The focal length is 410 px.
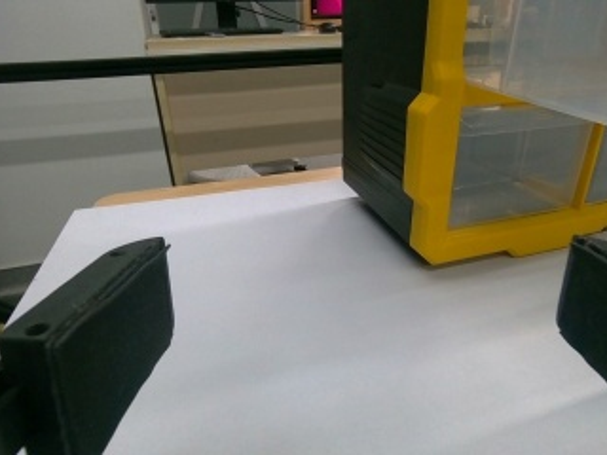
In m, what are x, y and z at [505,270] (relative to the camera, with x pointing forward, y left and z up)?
(0.272, -0.137, -0.029)

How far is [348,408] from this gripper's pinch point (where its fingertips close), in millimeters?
99

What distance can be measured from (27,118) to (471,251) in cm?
133.9

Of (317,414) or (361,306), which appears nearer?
(317,414)

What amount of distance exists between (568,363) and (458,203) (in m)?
0.112

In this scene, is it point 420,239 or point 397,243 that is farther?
point 397,243

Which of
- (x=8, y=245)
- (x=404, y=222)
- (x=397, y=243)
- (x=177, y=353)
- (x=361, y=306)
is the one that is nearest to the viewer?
(x=177, y=353)

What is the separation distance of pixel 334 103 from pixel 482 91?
1.278 meters

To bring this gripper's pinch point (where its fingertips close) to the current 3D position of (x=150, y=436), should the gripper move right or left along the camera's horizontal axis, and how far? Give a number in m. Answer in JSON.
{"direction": "left", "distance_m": 0.077}

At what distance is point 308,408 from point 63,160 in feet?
4.403

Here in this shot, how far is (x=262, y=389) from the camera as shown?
0.631 feet

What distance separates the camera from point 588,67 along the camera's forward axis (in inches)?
6.24

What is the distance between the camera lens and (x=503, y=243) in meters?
0.274

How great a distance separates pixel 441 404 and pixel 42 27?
1.364 m

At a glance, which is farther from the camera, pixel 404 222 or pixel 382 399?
pixel 404 222

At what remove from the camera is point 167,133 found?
1.337 m

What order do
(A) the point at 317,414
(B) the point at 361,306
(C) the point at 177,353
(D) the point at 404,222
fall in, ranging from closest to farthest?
(A) the point at 317,414 → (C) the point at 177,353 → (B) the point at 361,306 → (D) the point at 404,222

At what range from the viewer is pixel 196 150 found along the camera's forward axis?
1393 millimetres

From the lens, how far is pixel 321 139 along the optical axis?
1.498 metres

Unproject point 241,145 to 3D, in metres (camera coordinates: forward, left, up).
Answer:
(1.428, 0.210, 0.284)

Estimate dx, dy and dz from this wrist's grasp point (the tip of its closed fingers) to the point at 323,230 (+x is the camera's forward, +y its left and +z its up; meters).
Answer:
(0.225, -0.003, 0.005)

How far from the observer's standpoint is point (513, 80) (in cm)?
19.1

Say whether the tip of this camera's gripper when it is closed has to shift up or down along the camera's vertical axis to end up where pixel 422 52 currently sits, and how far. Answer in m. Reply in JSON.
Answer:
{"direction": "up", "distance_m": 0.105}

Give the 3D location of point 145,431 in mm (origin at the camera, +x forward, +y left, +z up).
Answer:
(175, 67, -86)

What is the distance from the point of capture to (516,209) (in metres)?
0.283

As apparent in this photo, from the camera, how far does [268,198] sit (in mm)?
405

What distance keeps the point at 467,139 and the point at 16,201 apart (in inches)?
56.07
